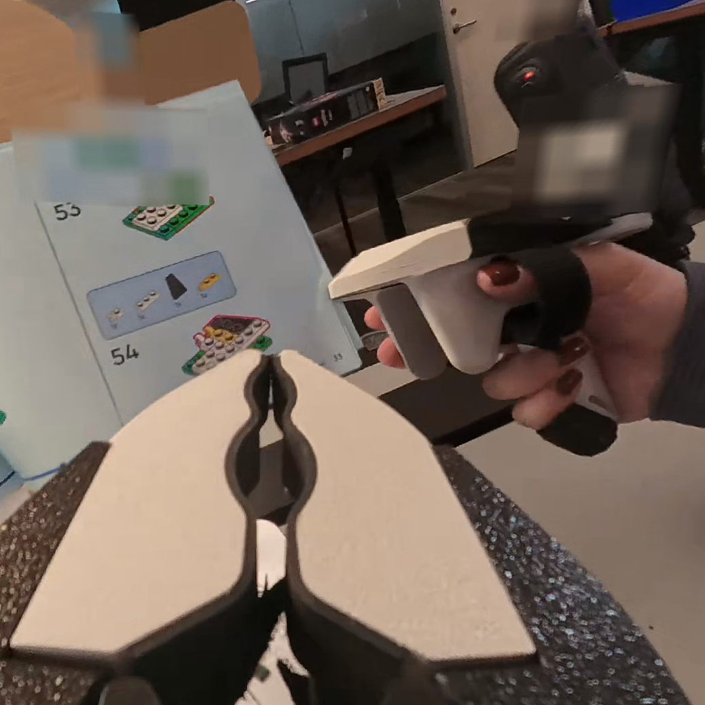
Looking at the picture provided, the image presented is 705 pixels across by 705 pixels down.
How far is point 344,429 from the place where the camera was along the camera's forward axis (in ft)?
0.327

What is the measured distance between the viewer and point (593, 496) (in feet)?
1.234

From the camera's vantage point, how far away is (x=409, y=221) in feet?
11.985

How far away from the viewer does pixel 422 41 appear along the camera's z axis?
393.3 cm

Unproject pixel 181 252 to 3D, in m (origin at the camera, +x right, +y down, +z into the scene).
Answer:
(-0.072, -0.040, 0.218)

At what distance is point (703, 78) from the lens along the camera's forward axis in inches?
97.53

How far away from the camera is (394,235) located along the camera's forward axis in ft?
7.099

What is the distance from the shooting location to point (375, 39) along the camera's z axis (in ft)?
12.481

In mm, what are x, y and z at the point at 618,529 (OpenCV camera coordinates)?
(153, 108, 349)

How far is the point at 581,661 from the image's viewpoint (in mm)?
65

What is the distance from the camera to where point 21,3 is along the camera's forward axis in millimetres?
287
